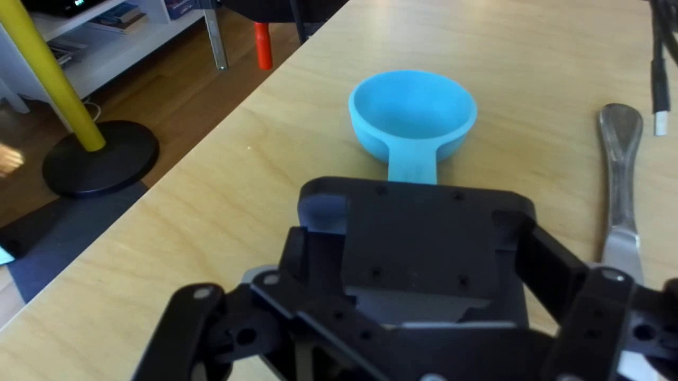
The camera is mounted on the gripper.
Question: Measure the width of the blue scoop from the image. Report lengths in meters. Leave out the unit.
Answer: 0.066

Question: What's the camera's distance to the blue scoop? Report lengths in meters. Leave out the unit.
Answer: 0.242

